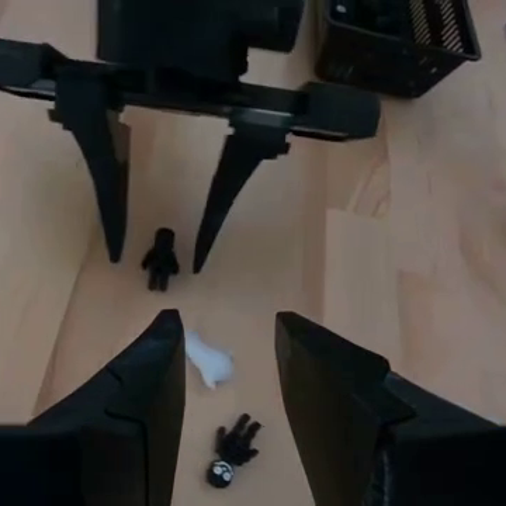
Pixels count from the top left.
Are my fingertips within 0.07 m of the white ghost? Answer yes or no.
No

